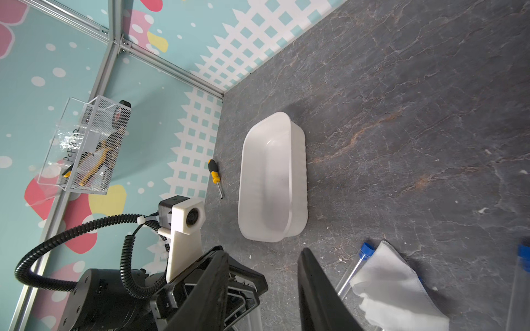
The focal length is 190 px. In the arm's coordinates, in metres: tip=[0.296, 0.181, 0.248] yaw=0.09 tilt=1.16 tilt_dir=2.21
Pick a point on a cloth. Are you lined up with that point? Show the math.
Cloth: at (398, 307)
Going straight down, the gripper lands at: (408, 259)
Offset right in the picture ~ -0.025 m
Offset up in the picture ~ -0.051 m
Picture right, in the arm's axes = (cos(yaw), sin(yaw)) = (cos(0.09), sin(0.09)) = (0.996, 0.090)
Picture up, in the arm's axes = (-sin(yaw), cos(yaw)) = (-0.090, 0.996)
Move = offset right * picture right + offset up * picture up = -0.025 * (0.996, 0.090) + (-0.051) * (-0.090, 0.996) = (-0.020, -0.053) m
Target = tip + move = (0.296, 0.181) + (-0.020, -0.053) = (0.276, 0.128) m
Length of the move = sqrt((-0.020)**2 + (-0.053)**2) = 0.057 m
Lined up (within 0.02 m)? 0.057 >= 0.02, so no
